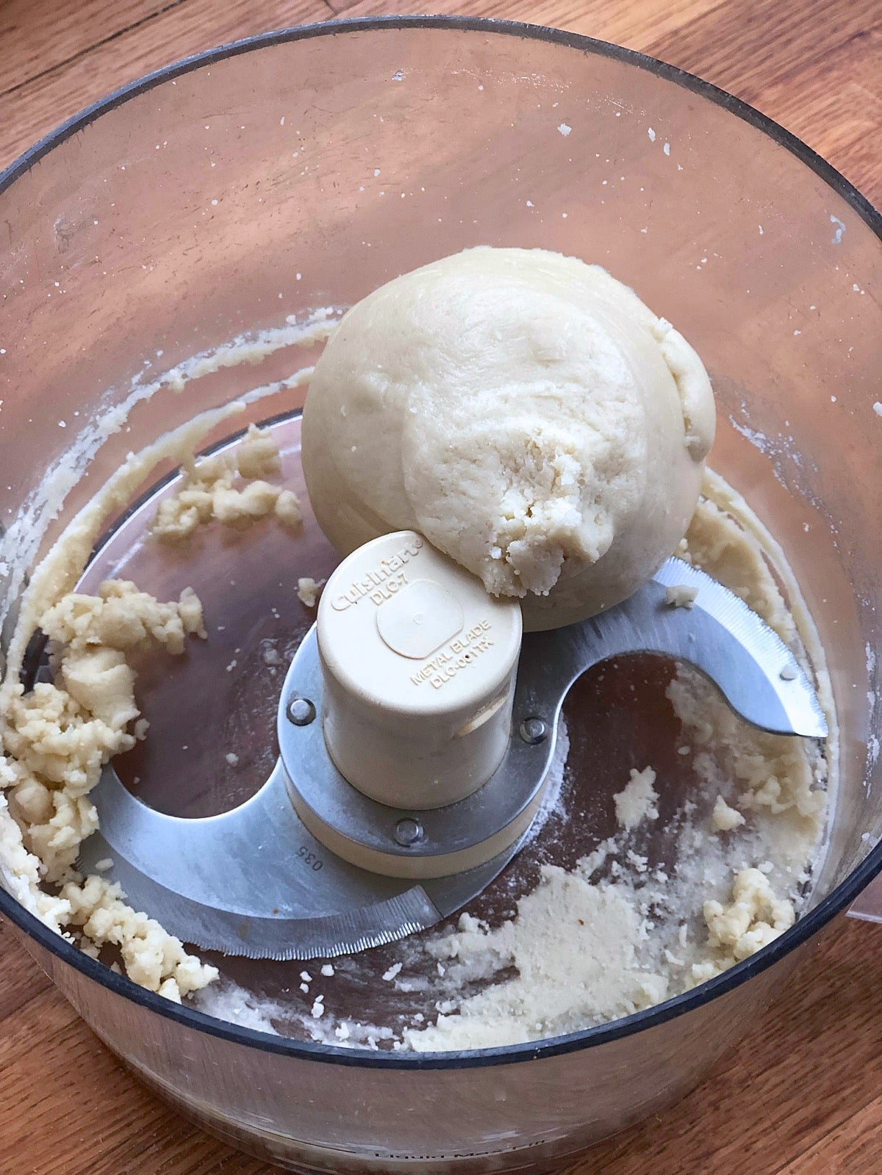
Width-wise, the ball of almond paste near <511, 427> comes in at 8.4 centimetres.
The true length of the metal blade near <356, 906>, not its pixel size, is 15.6 centimetres.
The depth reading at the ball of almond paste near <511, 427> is 35.3 centimetres.
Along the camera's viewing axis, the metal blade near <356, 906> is 38.9 centimetres out.
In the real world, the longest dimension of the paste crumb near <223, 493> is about 3.6 centimetres.
